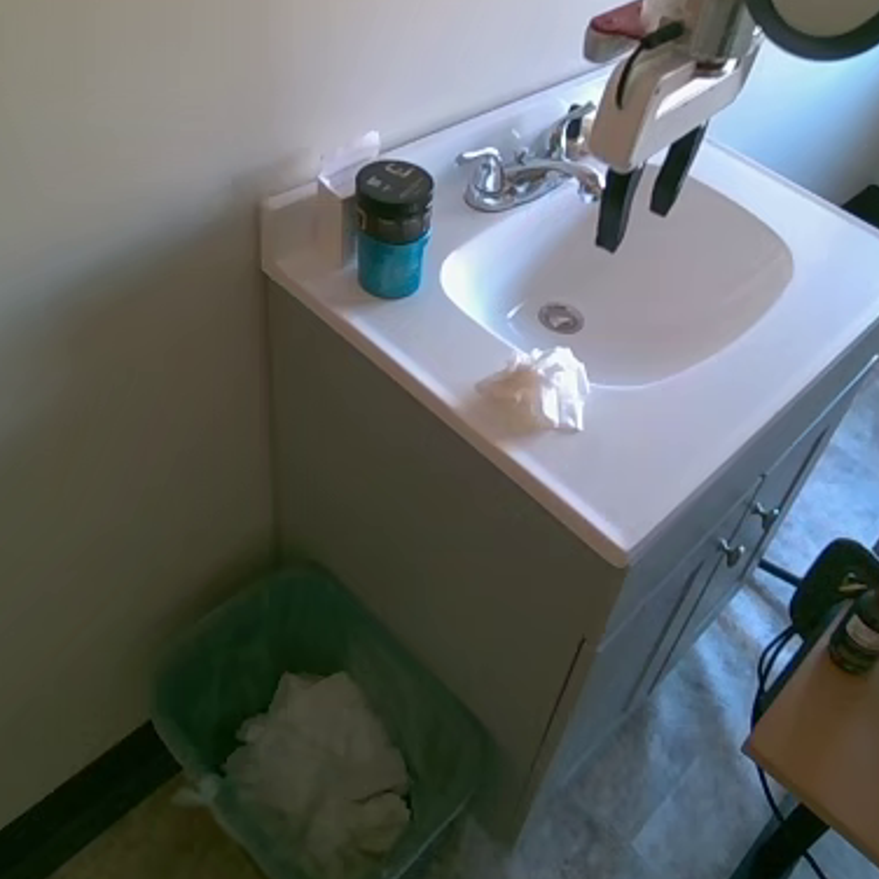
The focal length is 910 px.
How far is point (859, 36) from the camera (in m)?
0.512
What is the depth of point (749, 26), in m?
0.635
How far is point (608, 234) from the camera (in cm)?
74.3
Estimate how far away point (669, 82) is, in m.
0.635
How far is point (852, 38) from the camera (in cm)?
51.4
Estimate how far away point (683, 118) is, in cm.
69.4
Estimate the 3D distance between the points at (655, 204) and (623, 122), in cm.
18.9
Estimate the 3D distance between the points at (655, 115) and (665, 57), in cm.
4.0
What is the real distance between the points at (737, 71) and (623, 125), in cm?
16.6
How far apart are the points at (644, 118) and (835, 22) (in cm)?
15.1
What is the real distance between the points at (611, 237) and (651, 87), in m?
0.153
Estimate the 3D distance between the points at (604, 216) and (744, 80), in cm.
16.9
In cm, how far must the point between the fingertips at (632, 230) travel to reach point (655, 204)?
4.1
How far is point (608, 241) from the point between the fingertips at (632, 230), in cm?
5.0
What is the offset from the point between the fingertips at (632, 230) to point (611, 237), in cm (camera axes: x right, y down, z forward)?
-2.4, 1.1, -4.6
